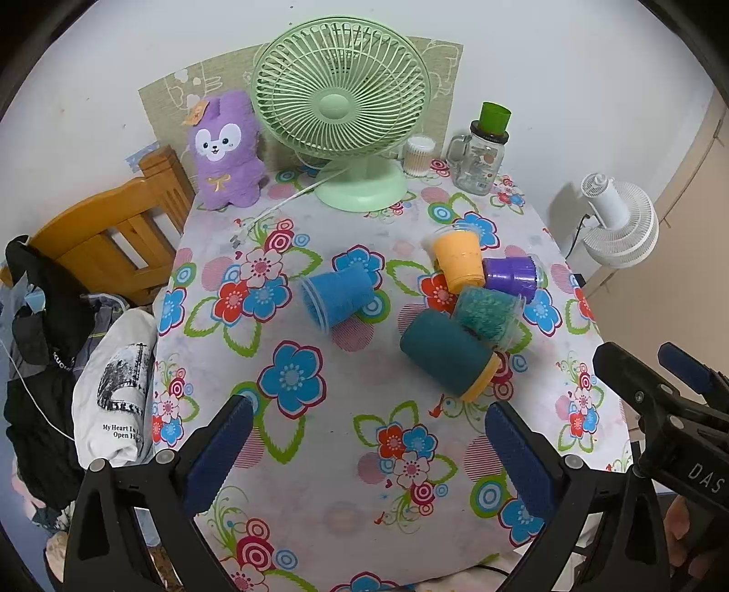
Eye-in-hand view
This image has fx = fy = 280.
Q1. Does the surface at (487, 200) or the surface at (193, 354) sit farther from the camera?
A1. Checking the surface at (487, 200) against the surface at (193, 354), the farther from the camera turns out to be the surface at (487, 200).

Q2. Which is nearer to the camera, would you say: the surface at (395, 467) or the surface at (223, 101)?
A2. Of the surface at (395, 467) and the surface at (223, 101), the one in front from the camera's view is the surface at (395, 467).

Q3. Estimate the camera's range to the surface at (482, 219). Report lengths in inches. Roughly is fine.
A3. The distance from the camera to the surface at (482, 219) is 18 in.

